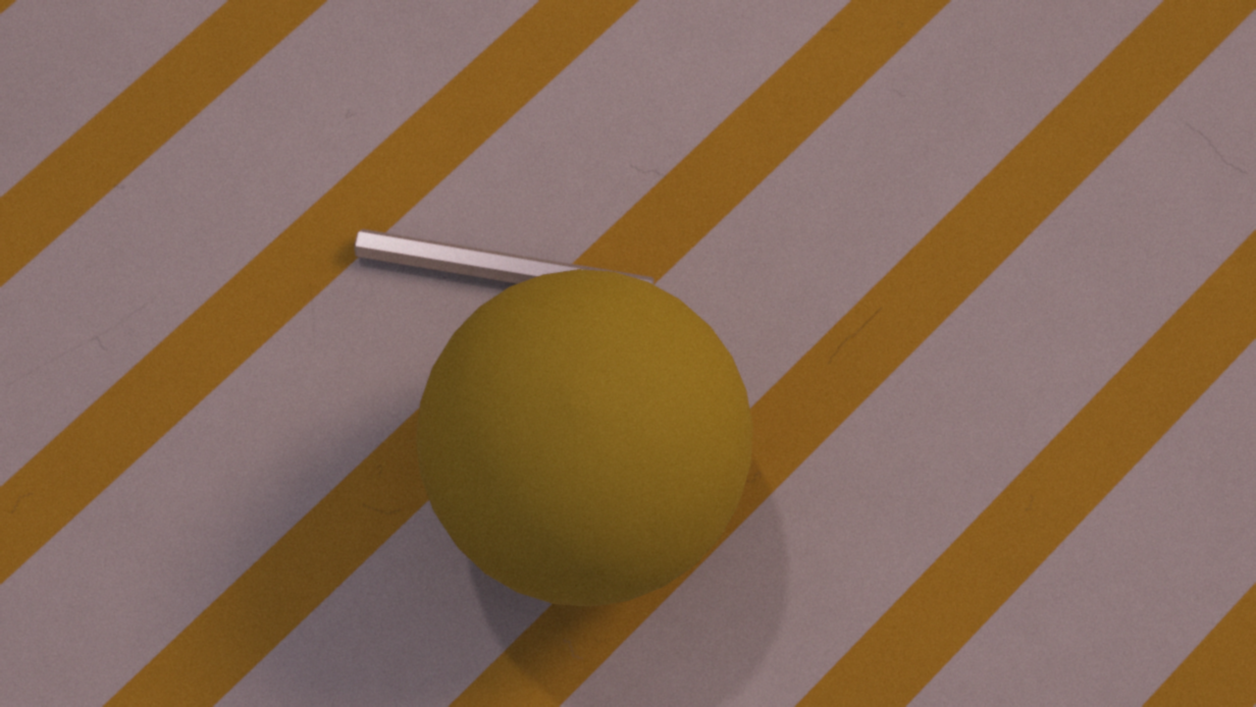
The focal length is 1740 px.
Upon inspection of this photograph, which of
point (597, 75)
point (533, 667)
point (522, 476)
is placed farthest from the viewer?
point (597, 75)

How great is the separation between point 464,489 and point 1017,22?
124 millimetres

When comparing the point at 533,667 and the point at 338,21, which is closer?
the point at 533,667

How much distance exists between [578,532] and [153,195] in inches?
3.92

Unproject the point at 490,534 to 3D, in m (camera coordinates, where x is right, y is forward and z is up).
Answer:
(-0.018, 0.226, -0.023)

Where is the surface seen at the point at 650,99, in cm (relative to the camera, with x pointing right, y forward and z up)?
(0.4, 28.0, 4.1)

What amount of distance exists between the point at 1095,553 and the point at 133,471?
0.478 feet

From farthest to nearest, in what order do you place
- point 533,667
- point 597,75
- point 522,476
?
point 597,75, point 533,667, point 522,476

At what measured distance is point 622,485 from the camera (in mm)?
220

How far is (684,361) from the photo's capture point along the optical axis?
226 mm

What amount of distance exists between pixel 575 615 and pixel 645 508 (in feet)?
0.14

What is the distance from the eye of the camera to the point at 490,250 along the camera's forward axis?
0.889 ft

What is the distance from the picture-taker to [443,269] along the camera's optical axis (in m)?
0.27

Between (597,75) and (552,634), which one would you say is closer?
(552,634)

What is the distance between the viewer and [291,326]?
0.27 m

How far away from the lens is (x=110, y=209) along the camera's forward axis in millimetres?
275

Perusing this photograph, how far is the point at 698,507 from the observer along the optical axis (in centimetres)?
22.7

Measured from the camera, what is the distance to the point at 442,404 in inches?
9.02

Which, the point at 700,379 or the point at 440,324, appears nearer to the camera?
the point at 700,379

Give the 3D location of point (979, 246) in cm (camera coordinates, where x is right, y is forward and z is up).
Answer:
(5.5, 27.3, 1.7)

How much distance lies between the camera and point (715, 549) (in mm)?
262

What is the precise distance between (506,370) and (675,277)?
0.06 metres

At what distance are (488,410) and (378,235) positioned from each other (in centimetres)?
5.8
